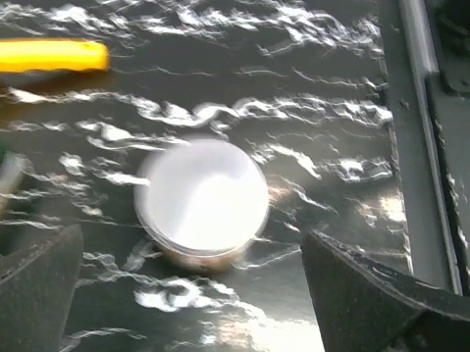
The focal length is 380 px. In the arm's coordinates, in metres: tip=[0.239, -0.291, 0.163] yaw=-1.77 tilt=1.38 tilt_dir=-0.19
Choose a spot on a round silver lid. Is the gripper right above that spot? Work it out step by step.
Round silver lid: pixel (202, 200)
Where the gripper would land: (207, 318)
Gap right in the picture ≈ 0.000 m
Gap up in the picture ≈ 0.061 m
Picture right, in the arm's axes = (cos(yaw), sin(yaw)) = (cos(-1.77), sin(-1.77)) = (-0.198, -0.980)
Picture up, in the arm's axes = (-sin(yaw), cos(yaw)) = (0.980, -0.198)
Move = gap right × picture right + gap up × picture up = 0.000 × (-0.198, -0.980) + 0.061 × (0.980, -0.198) = (0.060, -0.012) m
Goal = tip + move = (0.239, -0.291) + (0.060, -0.012) = (0.299, -0.303) m
Distance to move = √(0.060² + (-0.012)²) = 0.061 m
Lined up (within 0.02 m)? 0.061 ≥ 0.02, so no
